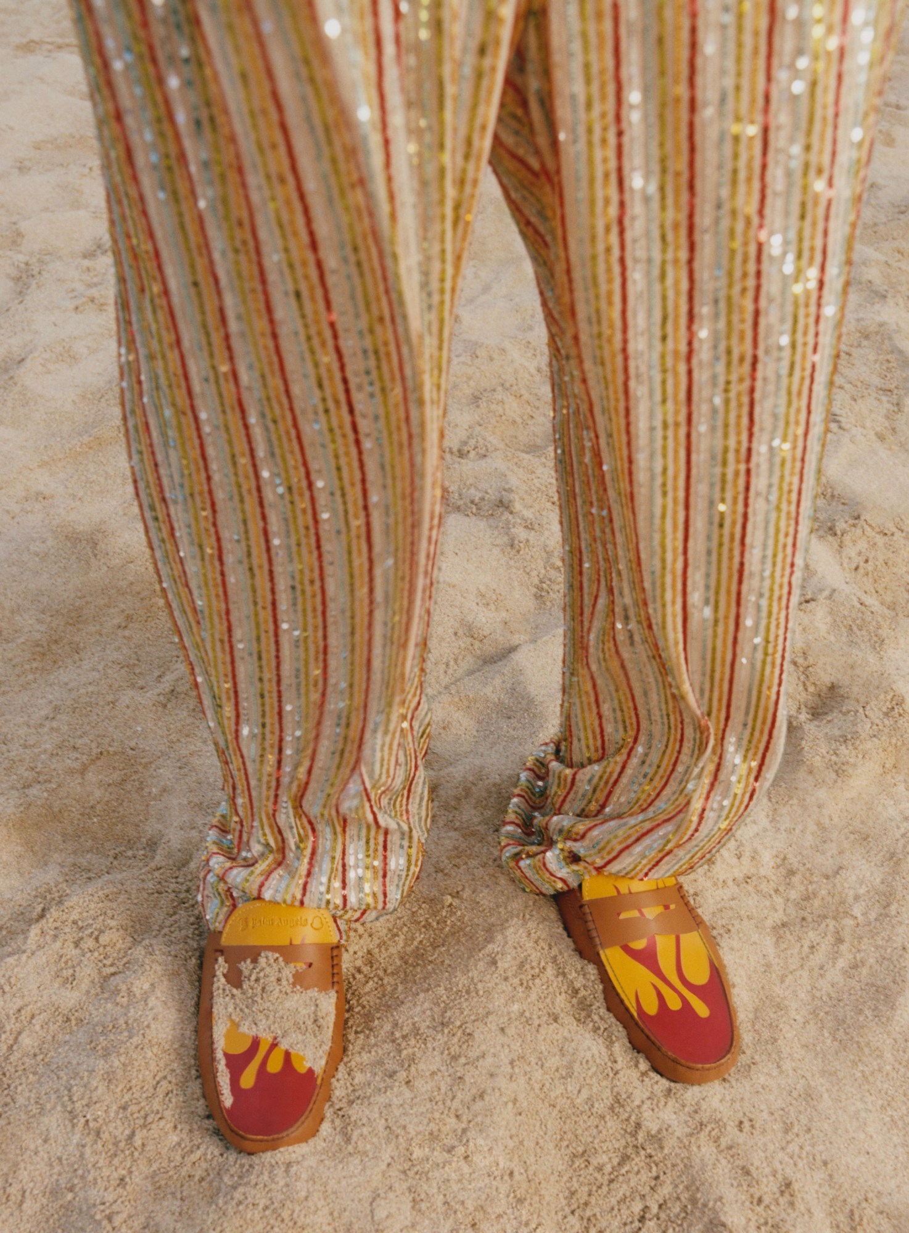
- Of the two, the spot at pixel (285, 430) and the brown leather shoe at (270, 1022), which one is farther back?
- the brown leather shoe at (270, 1022)
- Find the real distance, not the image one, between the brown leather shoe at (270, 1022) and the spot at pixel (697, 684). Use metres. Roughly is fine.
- 0.39 metres
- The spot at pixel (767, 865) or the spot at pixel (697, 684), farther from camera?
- the spot at pixel (767, 865)
